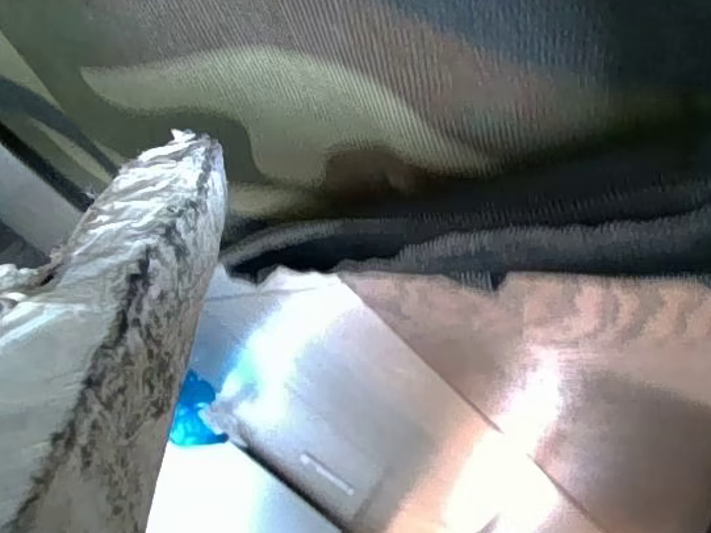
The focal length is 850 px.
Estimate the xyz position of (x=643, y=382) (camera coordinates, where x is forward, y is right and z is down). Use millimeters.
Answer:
(564, 198, 80)

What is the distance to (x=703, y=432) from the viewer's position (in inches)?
22.03

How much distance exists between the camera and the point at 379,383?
986 mm

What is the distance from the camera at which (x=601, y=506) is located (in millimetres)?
816

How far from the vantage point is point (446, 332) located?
730 millimetres

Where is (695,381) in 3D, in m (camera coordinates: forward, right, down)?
(0.515, 0.215, 0.073)

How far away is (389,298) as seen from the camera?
0.75 metres

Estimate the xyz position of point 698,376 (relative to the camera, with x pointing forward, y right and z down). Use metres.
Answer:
(0.506, 0.213, 0.069)

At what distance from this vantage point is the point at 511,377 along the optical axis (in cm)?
71.5

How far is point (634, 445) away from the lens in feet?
2.15

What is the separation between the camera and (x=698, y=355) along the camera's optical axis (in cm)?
49.0

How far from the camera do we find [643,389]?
0.57m
